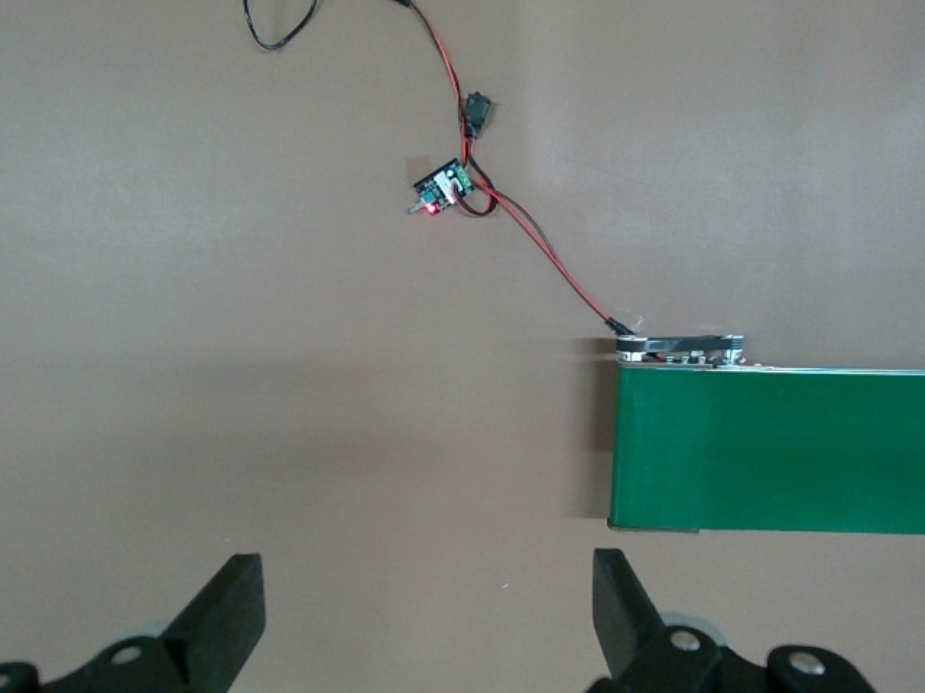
To bring the tool in line with the long dark-green conveyor belt located at (x=766, y=448), nudge it right.
From the end effector fingertips to the small circuit board located at (x=442, y=189) it is 43 cm.
Only counting the approach direction, the long dark-green conveyor belt located at (x=766, y=448) is forward of the fingertip plane by 33 cm.
